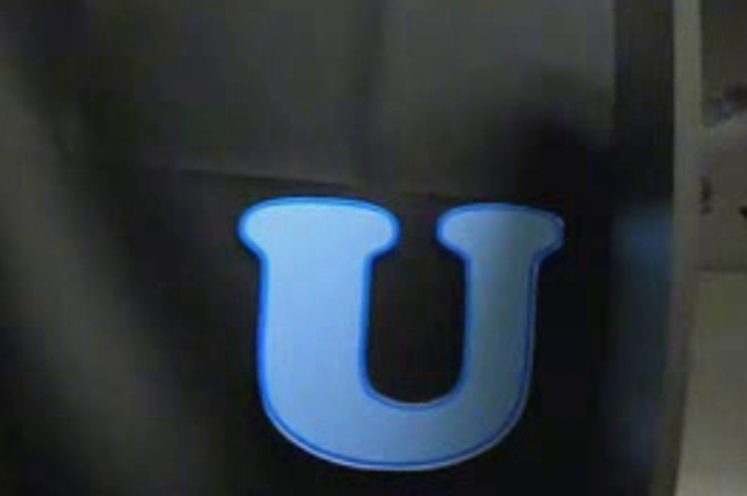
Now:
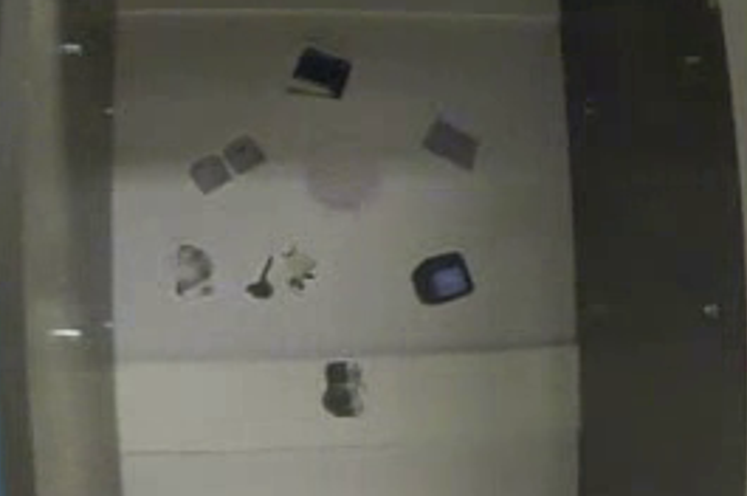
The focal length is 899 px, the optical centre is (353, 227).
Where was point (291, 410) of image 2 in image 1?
out of view
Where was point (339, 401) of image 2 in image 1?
out of view
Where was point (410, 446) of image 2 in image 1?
out of view
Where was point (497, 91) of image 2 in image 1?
out of view
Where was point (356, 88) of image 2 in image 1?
out of view
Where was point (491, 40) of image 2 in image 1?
out of view
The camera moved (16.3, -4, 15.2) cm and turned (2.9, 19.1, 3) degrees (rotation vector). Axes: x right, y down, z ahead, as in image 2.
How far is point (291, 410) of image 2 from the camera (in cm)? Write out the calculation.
Match in image 1: out of view, so can't triangulate
Depth by eye ≈ 67.8 cm
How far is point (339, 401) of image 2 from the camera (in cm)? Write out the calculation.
Match in image 1: out of view, so can't triangulate
Depth by eye ≈ 68.6 cm
